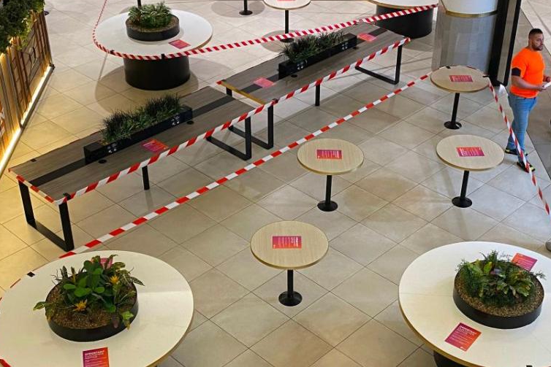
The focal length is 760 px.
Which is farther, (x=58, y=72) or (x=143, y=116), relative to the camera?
(x=58, y=72)

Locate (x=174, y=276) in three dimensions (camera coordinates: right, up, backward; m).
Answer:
(-0.87, -0.81, -6.55)

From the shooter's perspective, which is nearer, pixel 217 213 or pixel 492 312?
pixel 492 312

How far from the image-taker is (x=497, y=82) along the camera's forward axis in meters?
11.5

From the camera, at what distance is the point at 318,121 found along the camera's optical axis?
10482mm

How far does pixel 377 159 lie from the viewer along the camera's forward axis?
967 cm

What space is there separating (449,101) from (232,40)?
392 centimetres

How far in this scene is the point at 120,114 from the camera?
8.77 meters

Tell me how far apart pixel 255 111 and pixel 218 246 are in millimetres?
1890

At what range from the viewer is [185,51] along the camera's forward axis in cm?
1070

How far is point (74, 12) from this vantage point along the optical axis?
14.0 meters

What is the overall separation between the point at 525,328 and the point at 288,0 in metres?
7.82

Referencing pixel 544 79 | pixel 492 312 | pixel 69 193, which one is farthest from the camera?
pixel 544 79

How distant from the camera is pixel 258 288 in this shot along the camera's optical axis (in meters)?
7.67

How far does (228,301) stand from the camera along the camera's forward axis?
752 cm

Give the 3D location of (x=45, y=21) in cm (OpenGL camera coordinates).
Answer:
(-380, 268, -1270)

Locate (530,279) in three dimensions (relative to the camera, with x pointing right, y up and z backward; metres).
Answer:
(2.08, -0.78, -6.15)

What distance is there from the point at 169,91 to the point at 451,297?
6311 mm

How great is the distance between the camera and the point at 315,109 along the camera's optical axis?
10.8 metres

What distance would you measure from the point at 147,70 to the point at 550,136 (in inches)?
227

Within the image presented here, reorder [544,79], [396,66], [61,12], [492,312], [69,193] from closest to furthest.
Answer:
[492,312] → [69,193] → [544,79] → [396,66] → [61,12]

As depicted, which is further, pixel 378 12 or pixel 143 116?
pixel 378 12

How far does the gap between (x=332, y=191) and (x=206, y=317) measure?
99.3 inches
